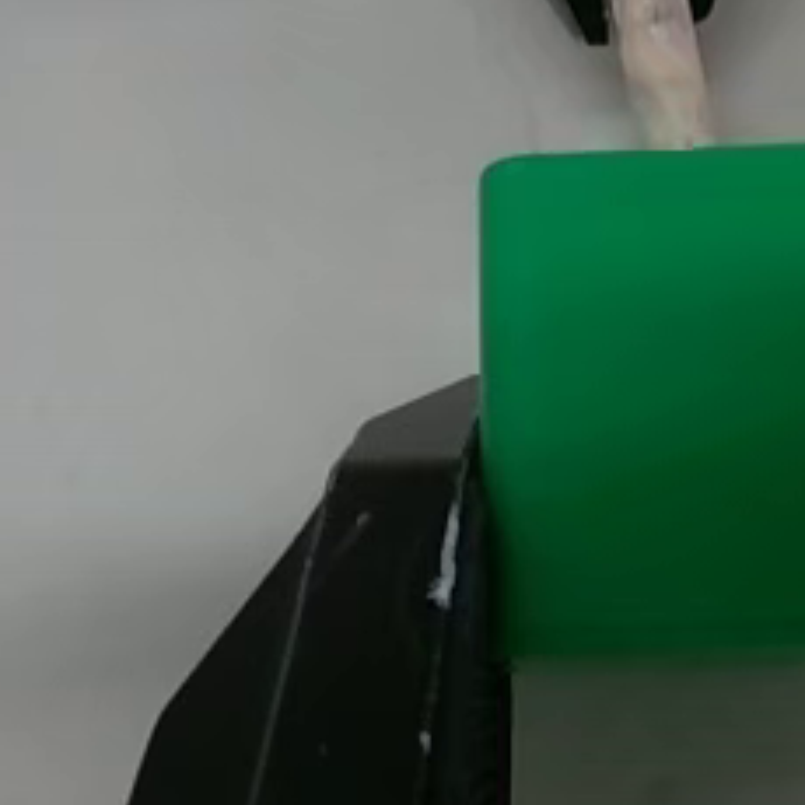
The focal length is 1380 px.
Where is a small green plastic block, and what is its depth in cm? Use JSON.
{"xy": [733, 337], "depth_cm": 7.7}
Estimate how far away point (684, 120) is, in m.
0.098
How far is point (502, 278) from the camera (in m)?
0.079
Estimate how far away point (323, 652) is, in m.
0.064
